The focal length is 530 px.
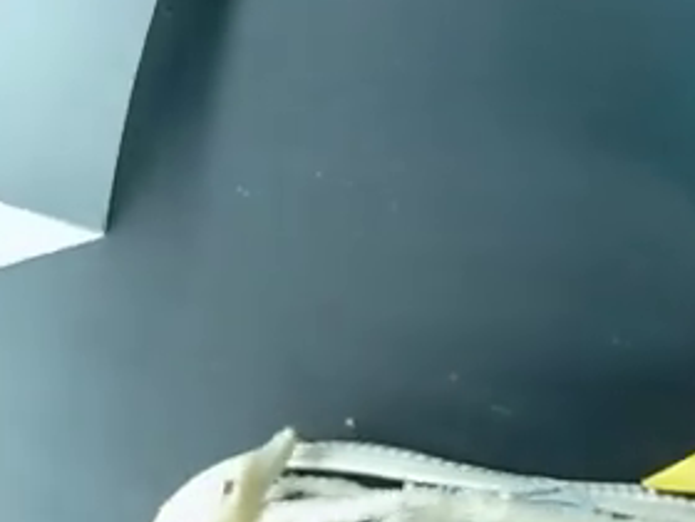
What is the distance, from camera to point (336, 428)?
227 mm

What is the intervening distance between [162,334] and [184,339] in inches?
0.69

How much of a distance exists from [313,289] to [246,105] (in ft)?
0.411

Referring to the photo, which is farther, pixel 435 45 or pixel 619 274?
pixel 435 45

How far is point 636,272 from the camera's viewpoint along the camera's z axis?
196 mm

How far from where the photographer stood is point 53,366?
0.316 m

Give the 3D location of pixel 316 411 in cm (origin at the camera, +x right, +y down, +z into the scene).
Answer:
(-1.4, 6.8, 23.3)

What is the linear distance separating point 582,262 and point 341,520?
0.464 ft

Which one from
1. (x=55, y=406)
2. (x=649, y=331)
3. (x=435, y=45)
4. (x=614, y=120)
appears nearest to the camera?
(x=649, y=331)

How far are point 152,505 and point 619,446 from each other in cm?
24.1

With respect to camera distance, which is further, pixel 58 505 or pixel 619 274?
pixel 58 505

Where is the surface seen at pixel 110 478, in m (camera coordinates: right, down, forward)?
(-0.143, 0.124, 0.272)

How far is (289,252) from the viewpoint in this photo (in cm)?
26.1

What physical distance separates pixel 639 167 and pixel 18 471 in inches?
17.02

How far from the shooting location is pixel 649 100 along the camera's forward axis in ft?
0.692

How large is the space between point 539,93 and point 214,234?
0.183 metres

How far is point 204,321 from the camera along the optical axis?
0.271m

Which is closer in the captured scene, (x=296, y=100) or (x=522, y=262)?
(x=522, y=262)

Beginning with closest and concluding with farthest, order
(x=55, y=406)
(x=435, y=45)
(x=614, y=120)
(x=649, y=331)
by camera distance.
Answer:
(x=649, y=331) → (x=614, y=120) → (x=435, y=45) → (x=55, y=406)

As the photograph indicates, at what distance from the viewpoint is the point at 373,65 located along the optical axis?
27.2 centimetres

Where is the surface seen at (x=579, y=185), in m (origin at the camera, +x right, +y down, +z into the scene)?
(0.100, -0.038, 0.214)

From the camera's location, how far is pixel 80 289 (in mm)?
320

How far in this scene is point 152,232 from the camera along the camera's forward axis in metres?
0.303
